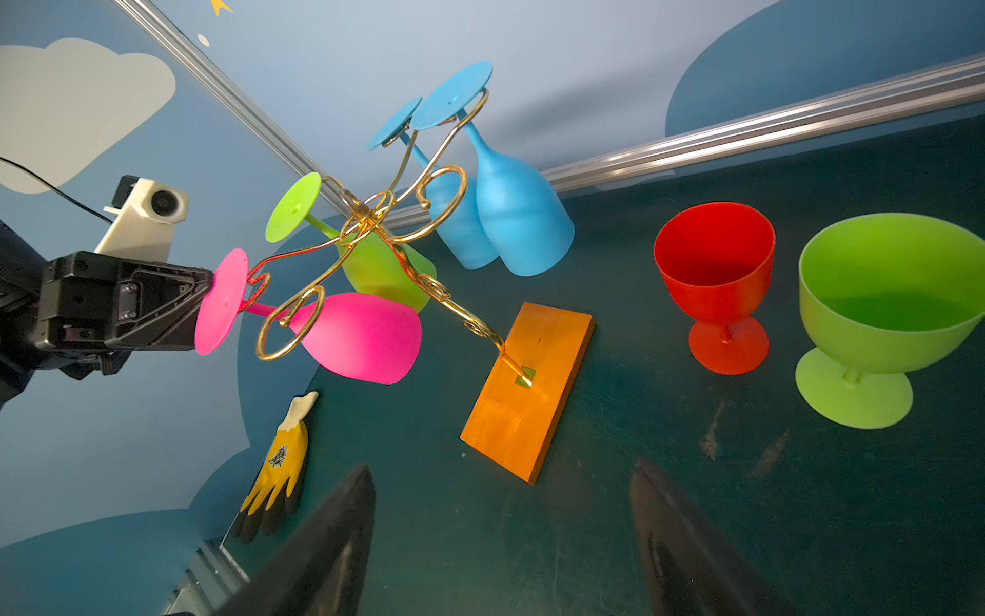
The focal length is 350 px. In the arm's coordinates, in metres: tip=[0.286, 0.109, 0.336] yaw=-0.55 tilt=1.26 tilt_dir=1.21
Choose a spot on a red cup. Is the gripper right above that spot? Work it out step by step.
Red cup: at (716, 242)
Spot straight below the gripper: (683, 590)
Offset right in the picture ≈ 0.124 m
Offset up in the picture ≈ 0.222 m
Picture right, in the arm's axes = (cos(yaw), sin(yaw)) = (cos(-0.55), sin(-0.55)) = (0.853, -0.523)
Picture up, in the arm's axes = (-sin(yaw), cos(yaw)) = (0.523, 0.853)
Move = offset right * picture right + offset up * picture up = 0.124 * (0.853, -0.523) + 0.222 * (0.523, 0.853) = (0.222, 0.125) m
Goal = tip + move = (0.286, 0.109) + (0.222, 0.125) = (0.508, 0.234) m
Length of the move = sqrt(0.222^2 + 0.125^2) = 0.255 m
Lined up (within 0.02 m)? 0.255 >= 0.02, so no
